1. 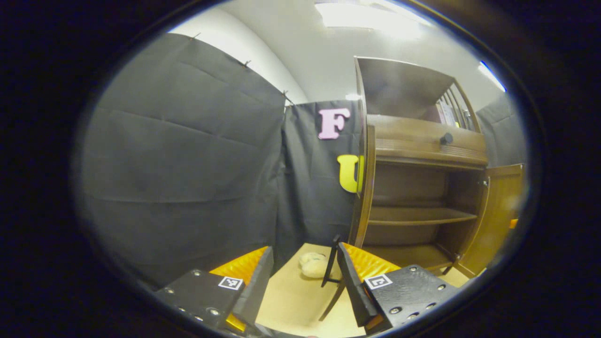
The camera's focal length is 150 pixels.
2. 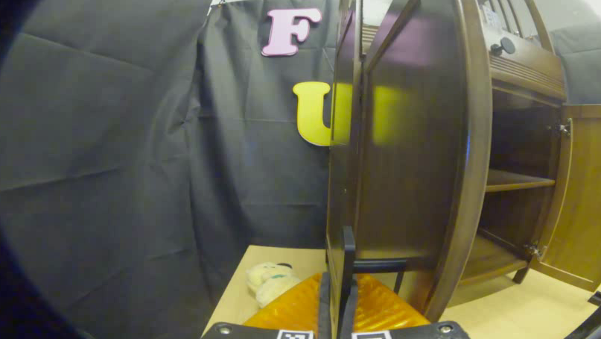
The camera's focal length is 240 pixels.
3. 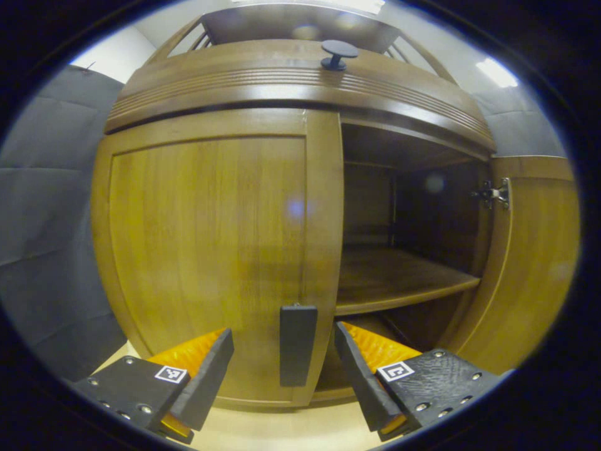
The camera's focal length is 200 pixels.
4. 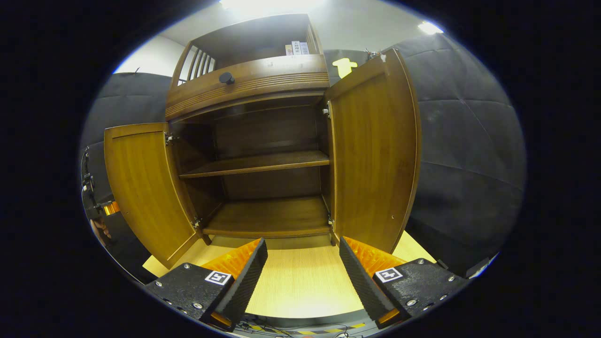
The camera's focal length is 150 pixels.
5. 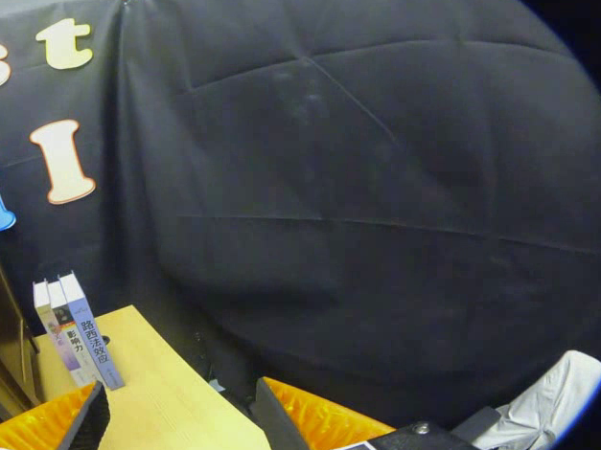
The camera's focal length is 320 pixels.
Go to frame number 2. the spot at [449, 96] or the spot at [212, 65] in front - the spot at [449, 96]
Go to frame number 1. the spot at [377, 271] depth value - 6.6 cm
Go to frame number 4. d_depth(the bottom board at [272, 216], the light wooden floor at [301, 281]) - 23.5 cm
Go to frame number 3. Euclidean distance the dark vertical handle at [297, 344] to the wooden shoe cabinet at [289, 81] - 34.0 cm
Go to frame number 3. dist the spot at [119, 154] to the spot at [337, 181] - 27.8 cm
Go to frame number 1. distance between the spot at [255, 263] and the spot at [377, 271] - 8.6 cm
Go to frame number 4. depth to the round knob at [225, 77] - 27.1 cm
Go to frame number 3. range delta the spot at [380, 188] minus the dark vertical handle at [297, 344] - 64.2 cm
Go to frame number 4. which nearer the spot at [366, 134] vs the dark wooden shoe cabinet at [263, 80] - the spot at [366, 134]
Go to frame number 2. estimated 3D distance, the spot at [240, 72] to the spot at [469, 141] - 61.9 cm
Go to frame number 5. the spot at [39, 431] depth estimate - 5.5 cm
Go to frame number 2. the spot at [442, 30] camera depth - 7.4 cm
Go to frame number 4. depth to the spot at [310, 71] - 31.8 cm
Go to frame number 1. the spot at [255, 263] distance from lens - 8.8 cm
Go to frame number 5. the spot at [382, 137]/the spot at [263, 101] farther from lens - the spot at [263, 101]
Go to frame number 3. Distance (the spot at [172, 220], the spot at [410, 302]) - 34.6 cm
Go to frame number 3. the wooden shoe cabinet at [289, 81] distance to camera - 18.4 cm
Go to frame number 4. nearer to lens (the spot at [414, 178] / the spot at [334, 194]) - the spot at [414, 178]
